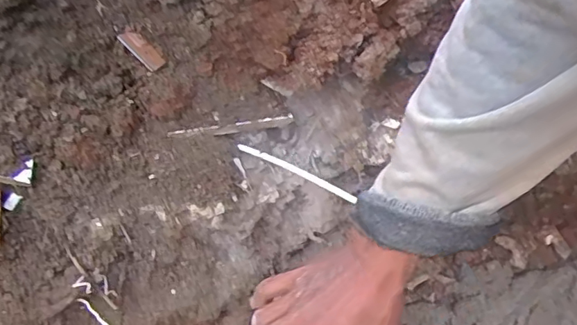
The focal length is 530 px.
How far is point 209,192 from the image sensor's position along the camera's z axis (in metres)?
0.431

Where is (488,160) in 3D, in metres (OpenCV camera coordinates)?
(0.125, -0.002, 0.333)

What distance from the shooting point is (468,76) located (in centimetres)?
32.1

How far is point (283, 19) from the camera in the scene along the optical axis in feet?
1.371

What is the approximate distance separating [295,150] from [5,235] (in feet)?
0.821

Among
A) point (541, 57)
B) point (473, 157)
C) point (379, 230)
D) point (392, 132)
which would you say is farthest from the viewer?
point (392, 132)

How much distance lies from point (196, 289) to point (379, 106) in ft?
0.753

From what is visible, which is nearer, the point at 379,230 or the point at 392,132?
the point at 379,230

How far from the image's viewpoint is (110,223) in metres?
0.429

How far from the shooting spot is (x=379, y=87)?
0.474 metres

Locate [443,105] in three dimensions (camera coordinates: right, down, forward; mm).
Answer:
(98, -36, 338)

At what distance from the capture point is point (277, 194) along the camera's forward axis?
480mm

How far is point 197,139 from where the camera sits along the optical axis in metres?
0.432

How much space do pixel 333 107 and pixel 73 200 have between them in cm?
23.5

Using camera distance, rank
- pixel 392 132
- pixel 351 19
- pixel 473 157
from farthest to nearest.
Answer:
pixel 392 132
pixel 351 19
pixel 473 157

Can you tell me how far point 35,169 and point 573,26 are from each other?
0.382 m

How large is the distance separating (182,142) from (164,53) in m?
0.071

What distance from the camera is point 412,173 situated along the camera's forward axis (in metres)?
0.362

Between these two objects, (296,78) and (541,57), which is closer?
(541,57)

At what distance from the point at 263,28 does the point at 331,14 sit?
56mm

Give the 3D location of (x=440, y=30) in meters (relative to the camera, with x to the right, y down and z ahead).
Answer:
(0.128, -0.111, 0.448)

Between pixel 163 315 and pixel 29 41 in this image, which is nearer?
pixel 29 41

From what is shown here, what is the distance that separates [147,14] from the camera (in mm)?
416
